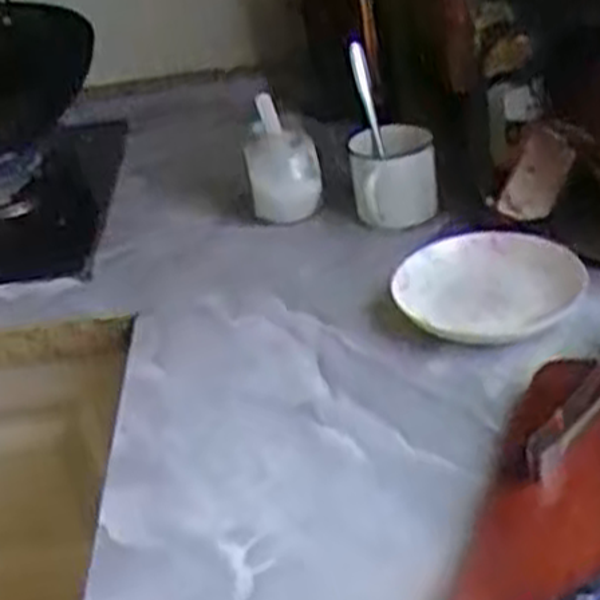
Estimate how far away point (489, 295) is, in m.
0.954
